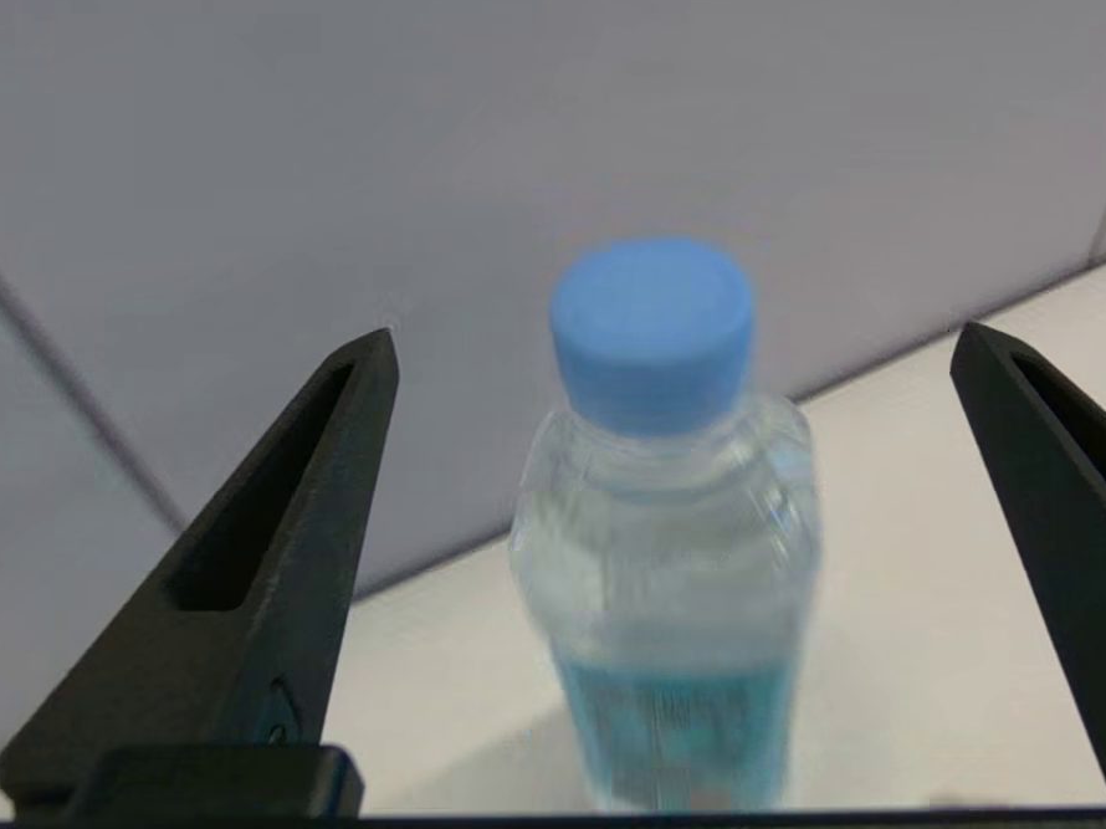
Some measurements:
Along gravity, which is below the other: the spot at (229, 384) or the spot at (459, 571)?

the spot at (459, 571)

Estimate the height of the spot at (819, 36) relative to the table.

156 millimeters

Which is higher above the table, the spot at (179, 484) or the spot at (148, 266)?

the spot at (148, 266)

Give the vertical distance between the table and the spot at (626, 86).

158 millimeters

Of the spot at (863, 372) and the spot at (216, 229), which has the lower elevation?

the spot at (863, 372)

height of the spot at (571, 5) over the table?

183 millimeters

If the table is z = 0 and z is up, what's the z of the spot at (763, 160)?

121 millimeters

